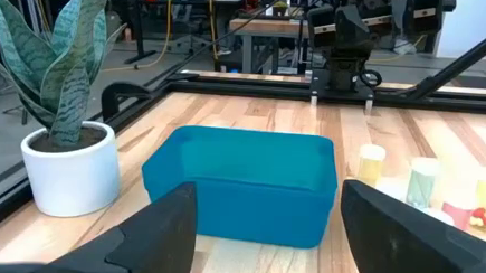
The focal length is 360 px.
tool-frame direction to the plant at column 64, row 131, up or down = Down.
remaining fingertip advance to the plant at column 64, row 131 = 256 mm.
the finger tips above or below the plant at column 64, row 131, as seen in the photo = Below.
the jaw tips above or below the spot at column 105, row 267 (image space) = Above.
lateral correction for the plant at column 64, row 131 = Left.
